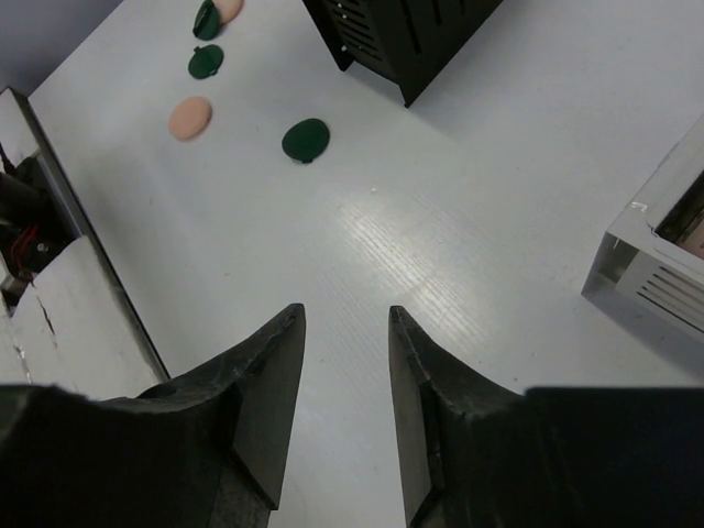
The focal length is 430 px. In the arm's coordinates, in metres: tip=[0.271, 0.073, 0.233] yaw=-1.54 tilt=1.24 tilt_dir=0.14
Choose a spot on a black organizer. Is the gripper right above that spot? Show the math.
Black organizer: pixel (407, 33)
Where the gripper would land: (442, 376)
Error right in the picture ≈ 0.001 m
Error up in the picture ≈ 0.281 m
Picture right, in the arm's axes = (cos(yaw), sin(yaw)) = (cos(-1.54), sin(-1.54)) = (0.031, -1.000)
Picture up, in the arm's axes = (-sin(yaw), cos(yaw)) = (1.000, 0.031)
Move = error right * picture right + error up * picture up = 0.001 * (0.031, -1.000) + 0.281 * (1.000, 0.031) = (0.281, 0.008) m
Target = tip + move = (0.271, 0.073) + (0.281, 0.008) = (0.552, 0.081) m
Length of the move = sqrt(0.281^2 + 0.008^2) = 0.281 m
Lined up (within 0.02 m)? 0.281 >= 0.02, so no
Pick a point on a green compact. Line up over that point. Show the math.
Green compact: pixel (306, 139)
Where the gripper would land: (442, 376)
Error right in the picture ≈ -0.130 m
Error up in the picture ≈ 0.252 m
Picture right, in the arm's axes = (cos(yaw), sin(yaw)) = (cos(-1.54), sin(-1.54)) = (0.031, -1.000)
Picture up, in the arm's axes = (-sin(yaw), cos(yaw)) = (1.000, 0.031)
Move = error right * picture right + error up * picture up = -0.130 * (0.031, -1.000) + 0.252 * (1.000, 0.031) = (0.248, 0.138) m
Target = tip + move = (0.271, 0.073) + (0.248, 0.138) = (0.519, 0.211) m
Length of the move = sqrt(0.248^2 + 0.138^2) = 0.284 m
Lined up already (within 0.02 m)? 0.284 >= 0.02, so no
